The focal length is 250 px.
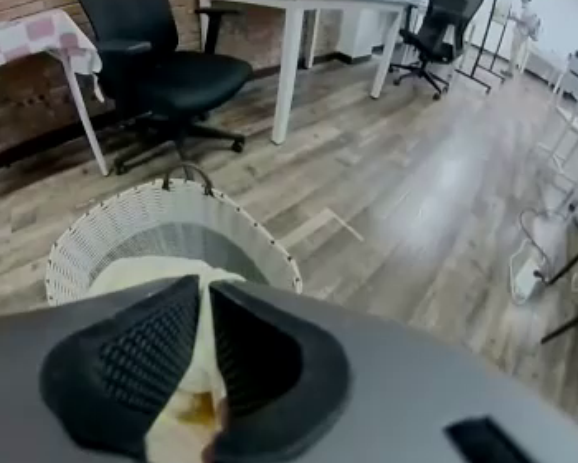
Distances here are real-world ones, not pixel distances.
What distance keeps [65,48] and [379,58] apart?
10.540 feet

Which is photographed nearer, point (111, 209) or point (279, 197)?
point (111, 209)

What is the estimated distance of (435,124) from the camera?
1725mm

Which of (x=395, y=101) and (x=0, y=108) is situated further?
(x=395, y=101)

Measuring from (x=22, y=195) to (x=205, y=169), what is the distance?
92.9cm

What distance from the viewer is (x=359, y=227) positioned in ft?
3.435

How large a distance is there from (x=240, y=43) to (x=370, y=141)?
1120 mm

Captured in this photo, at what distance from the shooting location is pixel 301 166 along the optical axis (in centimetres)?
120.1

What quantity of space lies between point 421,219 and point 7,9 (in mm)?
2117

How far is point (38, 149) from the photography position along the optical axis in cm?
87.8

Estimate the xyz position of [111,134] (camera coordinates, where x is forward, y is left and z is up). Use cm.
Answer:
(108.8, 99.1, 51.5)

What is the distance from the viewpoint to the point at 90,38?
699 millimetres

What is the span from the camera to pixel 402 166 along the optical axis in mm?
1344

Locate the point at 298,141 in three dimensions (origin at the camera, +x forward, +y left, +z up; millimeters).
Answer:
(1323, -65, 480)

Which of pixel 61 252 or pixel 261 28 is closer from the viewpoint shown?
pixel 61 252

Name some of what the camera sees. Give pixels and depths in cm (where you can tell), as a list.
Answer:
- basket [81, 242]: 40.8 cm
- cloth [175, 409]

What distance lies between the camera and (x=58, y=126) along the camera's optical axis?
89.8 cm

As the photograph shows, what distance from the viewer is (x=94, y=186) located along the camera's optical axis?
2.890 ft
